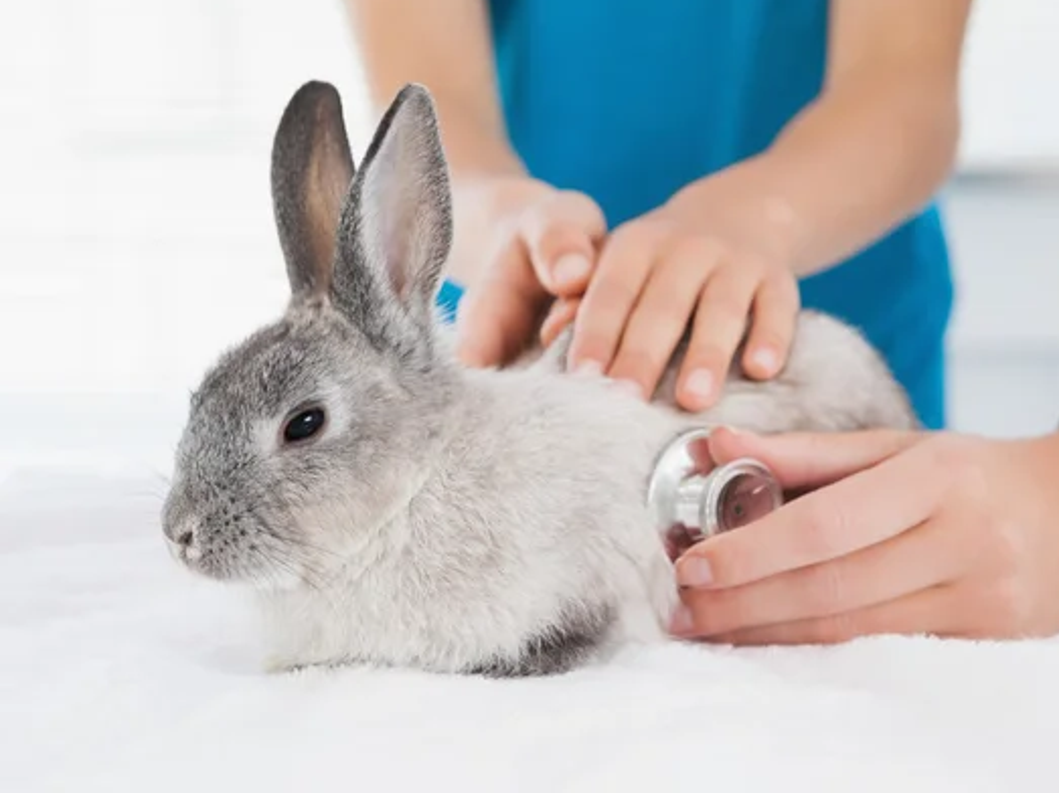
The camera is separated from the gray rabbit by 0.69 m.
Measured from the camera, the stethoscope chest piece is 0.69 m away.
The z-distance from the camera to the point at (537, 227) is 0.81 m.
